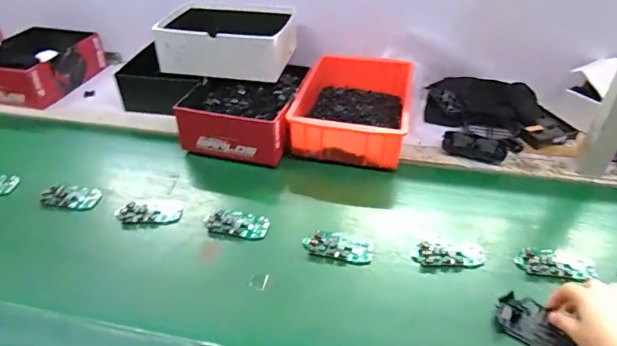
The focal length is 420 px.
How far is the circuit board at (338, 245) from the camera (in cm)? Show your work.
Endpoints: (302, 239), (373, 255)
Real size ≈ 10.4 cm
Apparent size = √((373 − 302)² + (255 − 239)²) = 73 px
Distance from the camera = focal length × real size ÷ apparent size = 420 × 10.4 ÷ 73 = 59.8 cm
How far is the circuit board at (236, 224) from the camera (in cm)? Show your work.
Endpoints: (204, 218), (268, 230)
Real size ≈ 9.9 cm
Apparent size = √((268 − 204)² + (230 − 218)²) = 65 px
Distance from the camera = focal length × real size ÷ apparent size = 420 × 9.9 ÷ 65 = 64.0 cm
